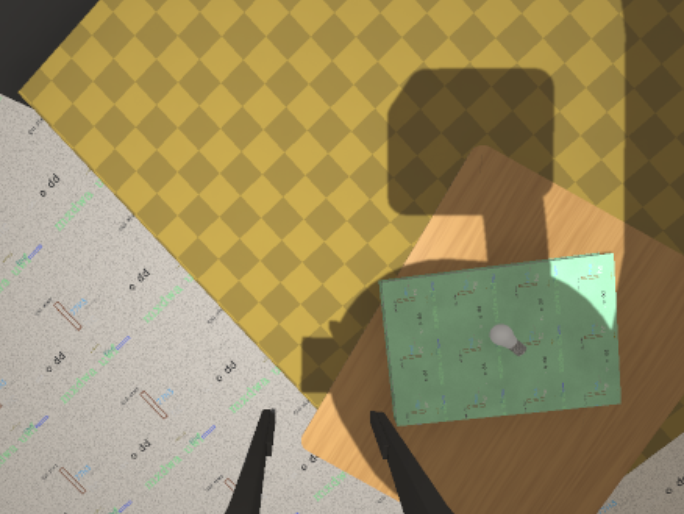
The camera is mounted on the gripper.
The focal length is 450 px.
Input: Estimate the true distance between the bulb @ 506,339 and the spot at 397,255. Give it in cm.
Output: roughly 12.7 centimetres
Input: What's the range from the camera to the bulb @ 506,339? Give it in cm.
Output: Somewhere near 42.8 centimetres.
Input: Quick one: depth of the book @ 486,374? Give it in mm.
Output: About 448 millimetres from the camera.
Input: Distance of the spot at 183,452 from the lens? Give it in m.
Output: I'd estimate 1.080 metres.
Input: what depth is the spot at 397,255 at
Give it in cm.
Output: Roughly 46.3 centimetres from the viewpoint.
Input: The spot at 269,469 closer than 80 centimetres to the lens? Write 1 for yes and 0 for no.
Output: 0
